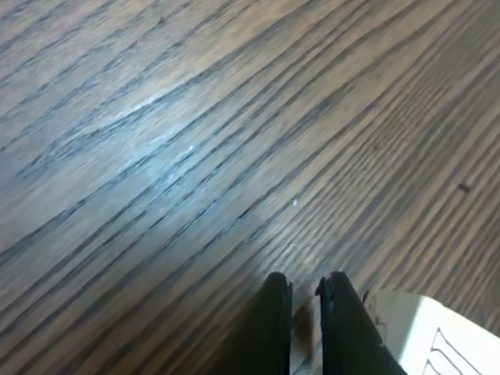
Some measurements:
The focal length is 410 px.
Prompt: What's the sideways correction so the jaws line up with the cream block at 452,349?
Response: Right 0.035m

